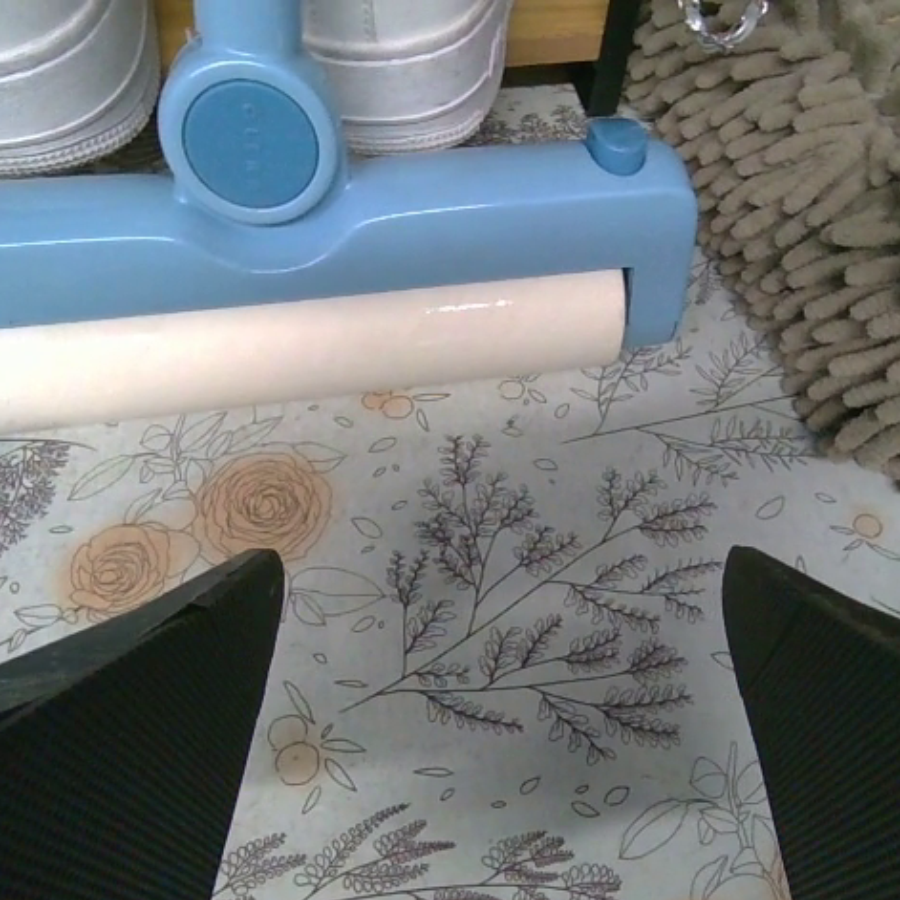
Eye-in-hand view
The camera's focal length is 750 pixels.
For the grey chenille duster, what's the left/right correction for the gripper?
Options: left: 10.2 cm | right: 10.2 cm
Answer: right: 10.2 cm
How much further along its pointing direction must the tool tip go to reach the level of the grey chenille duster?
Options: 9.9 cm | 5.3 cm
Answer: 9.9 cm
